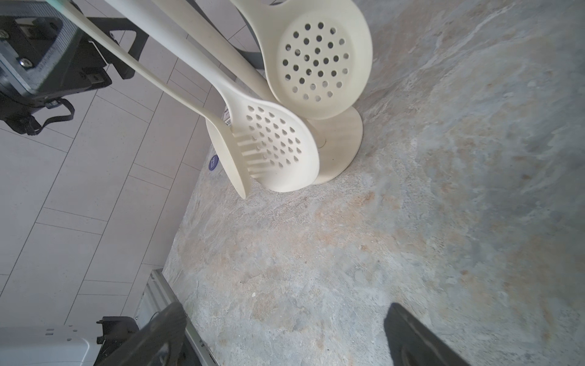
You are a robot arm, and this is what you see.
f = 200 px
nearest pick (pixel 364,190, pixel 125,101): Pixel 364,190
direct distance pixel 466,16–pixel 382,214: 257 mm
pixel 382,214 distance from lens: 255 mm
pixel 350,272 observed depth: 260 mm
depth of pixel 128,342: 67 mm
range to pixel 331,248: 288 mm
estimated depth of pixel 466,16: 260 mm
